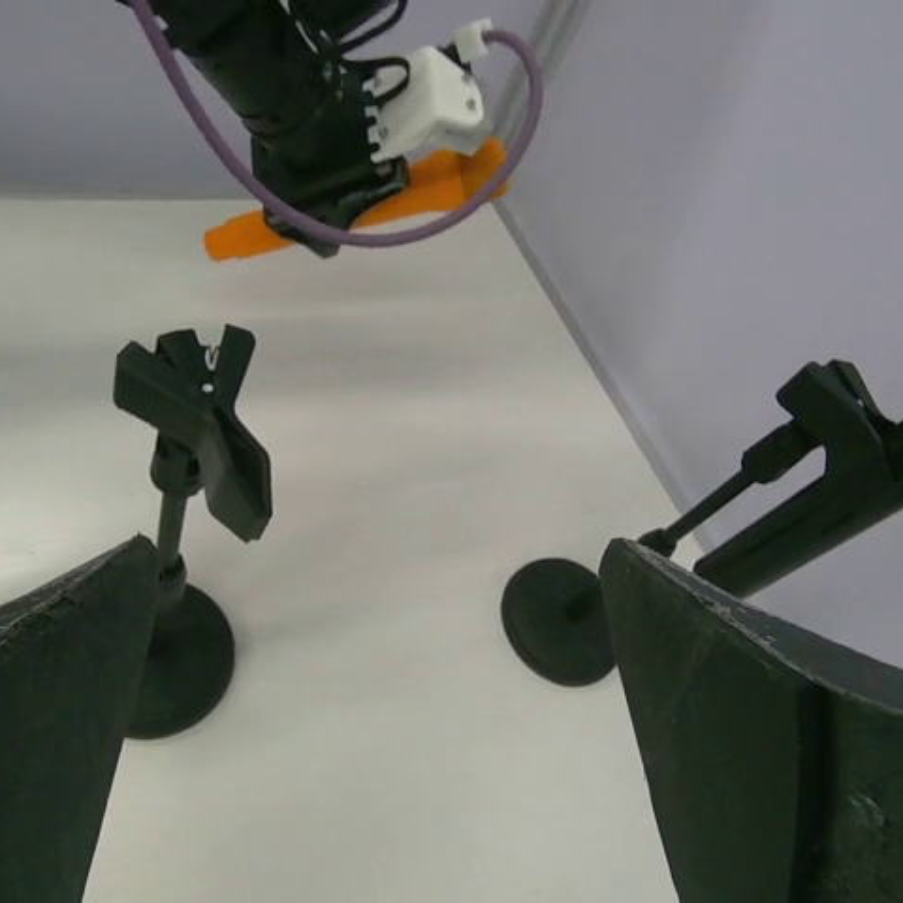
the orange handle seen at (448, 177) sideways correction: 1.4 in right
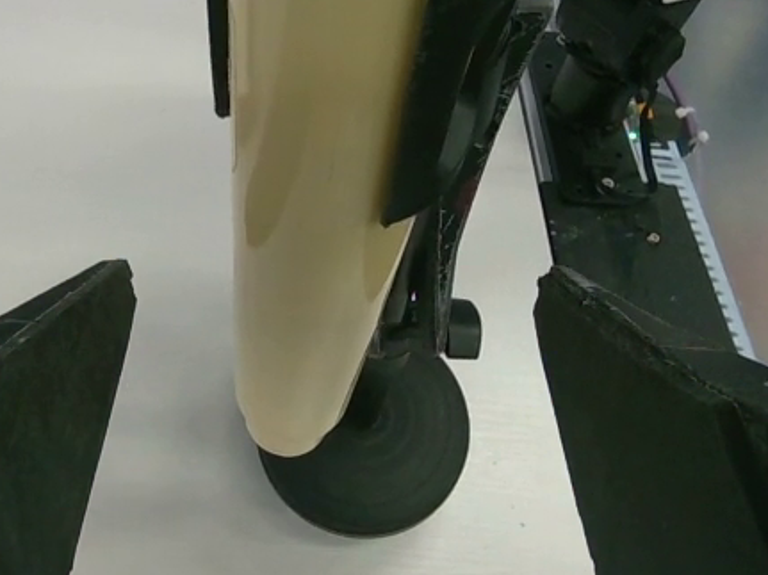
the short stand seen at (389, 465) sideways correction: 1.3 in right
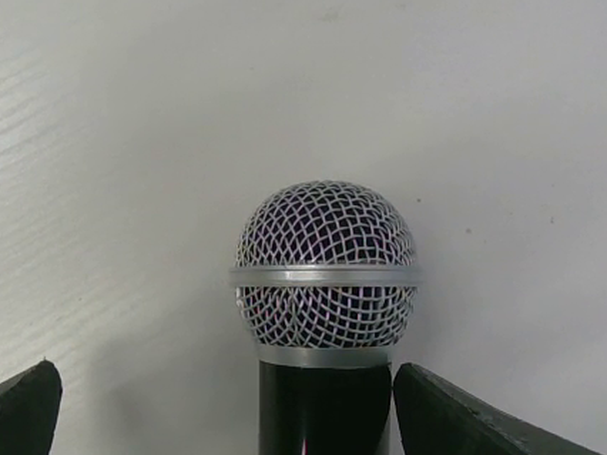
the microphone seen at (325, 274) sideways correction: 0.9 in right
